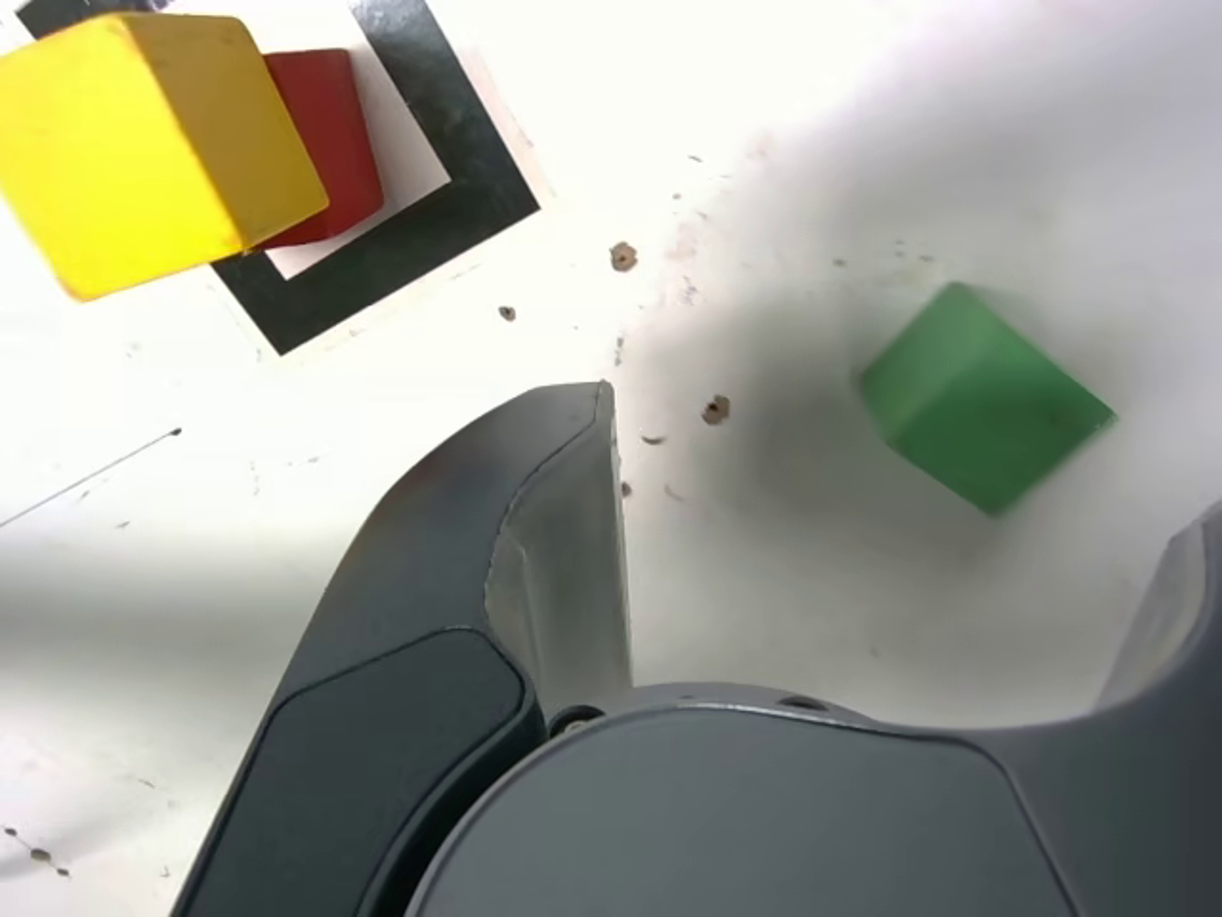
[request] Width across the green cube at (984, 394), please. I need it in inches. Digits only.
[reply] 2.1
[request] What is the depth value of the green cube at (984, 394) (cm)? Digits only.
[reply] 18.4
